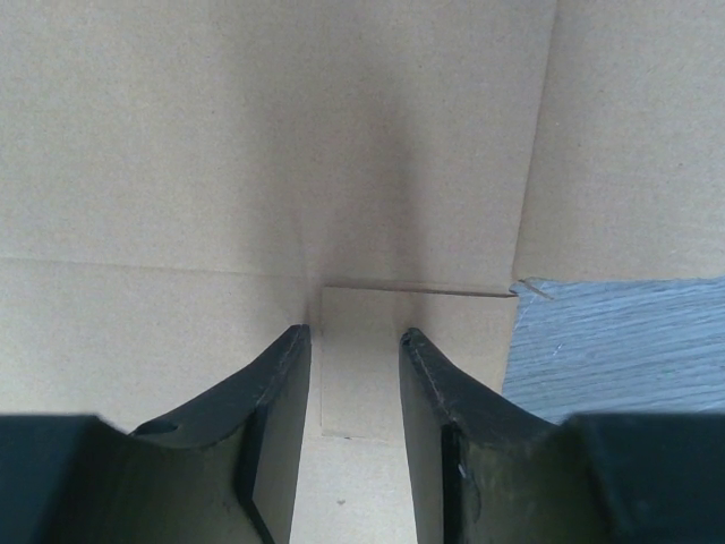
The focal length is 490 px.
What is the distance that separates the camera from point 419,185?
135mm

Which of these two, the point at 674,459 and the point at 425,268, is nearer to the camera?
the point at 674,459

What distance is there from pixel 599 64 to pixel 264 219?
97mm

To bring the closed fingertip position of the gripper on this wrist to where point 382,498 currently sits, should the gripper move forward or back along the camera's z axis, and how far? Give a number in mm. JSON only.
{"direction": "forward", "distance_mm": 31}

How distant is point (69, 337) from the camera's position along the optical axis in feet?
0.532

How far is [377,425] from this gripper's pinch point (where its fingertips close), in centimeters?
3.8

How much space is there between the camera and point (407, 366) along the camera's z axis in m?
0.118

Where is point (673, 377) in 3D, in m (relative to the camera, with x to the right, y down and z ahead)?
(0.097, 0.033, 0.152)

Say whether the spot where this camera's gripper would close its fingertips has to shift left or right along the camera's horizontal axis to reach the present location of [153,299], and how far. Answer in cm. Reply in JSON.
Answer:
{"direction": "left", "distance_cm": 6.3}

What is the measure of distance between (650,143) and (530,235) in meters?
0.038

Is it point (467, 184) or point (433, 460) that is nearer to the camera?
point (433, 460)

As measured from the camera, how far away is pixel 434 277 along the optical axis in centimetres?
14.5

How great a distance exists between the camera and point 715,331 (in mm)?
145

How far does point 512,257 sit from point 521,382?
43 millimetres

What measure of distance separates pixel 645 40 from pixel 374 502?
0.168 metres

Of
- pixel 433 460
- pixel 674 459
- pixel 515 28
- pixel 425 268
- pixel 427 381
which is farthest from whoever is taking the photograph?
pixel 425 268

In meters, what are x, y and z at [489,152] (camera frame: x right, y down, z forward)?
(0.034, -0.032, 0.131)

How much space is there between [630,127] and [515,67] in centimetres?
3.4

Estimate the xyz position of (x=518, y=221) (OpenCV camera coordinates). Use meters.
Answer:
(0.044, -0.014, 0.137)

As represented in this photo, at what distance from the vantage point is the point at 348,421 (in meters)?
0.167

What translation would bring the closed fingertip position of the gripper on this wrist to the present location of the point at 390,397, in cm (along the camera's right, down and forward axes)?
(1.3, 2.2, 1.3)

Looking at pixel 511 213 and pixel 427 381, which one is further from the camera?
pixel 511 213

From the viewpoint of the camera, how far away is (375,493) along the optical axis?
7.06 inches

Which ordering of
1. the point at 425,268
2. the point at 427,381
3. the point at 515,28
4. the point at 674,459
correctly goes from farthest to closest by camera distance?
the point at 425,268, the point at 515,28, the point at 427,381, the point at 674,459

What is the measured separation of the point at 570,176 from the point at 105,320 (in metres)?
0.148

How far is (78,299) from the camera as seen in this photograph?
15.7 cm

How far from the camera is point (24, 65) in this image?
130 mm
